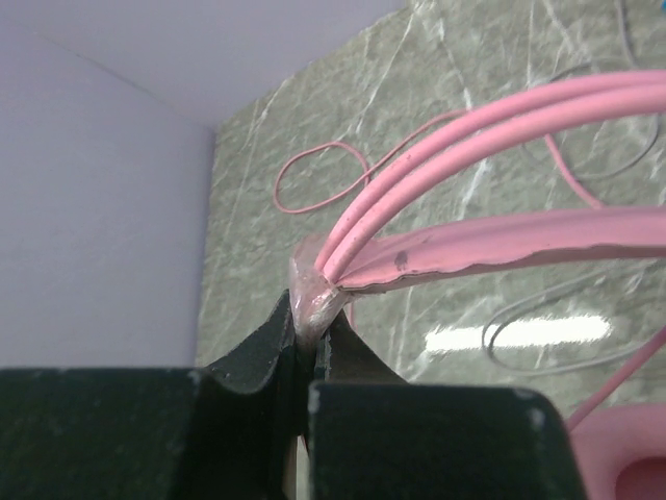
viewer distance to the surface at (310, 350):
9.4cm
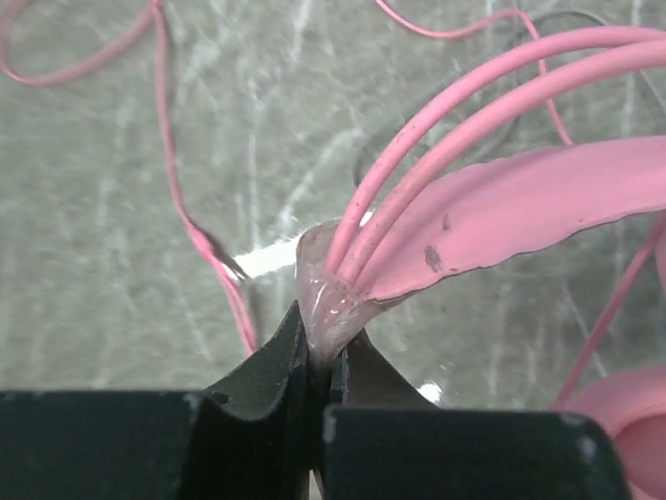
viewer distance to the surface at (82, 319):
42.3cm
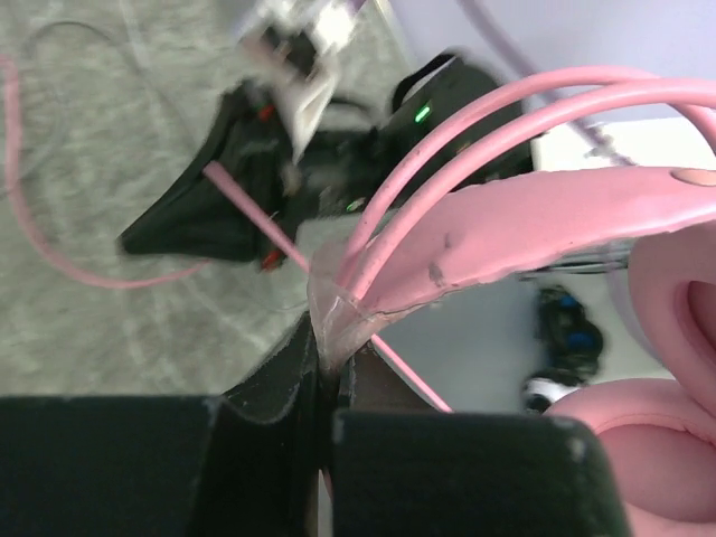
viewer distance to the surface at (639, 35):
59.5cm
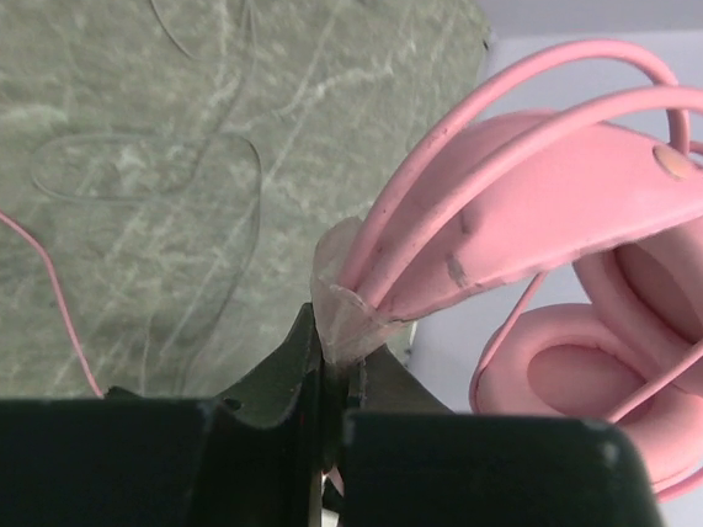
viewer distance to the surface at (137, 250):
45.7cm
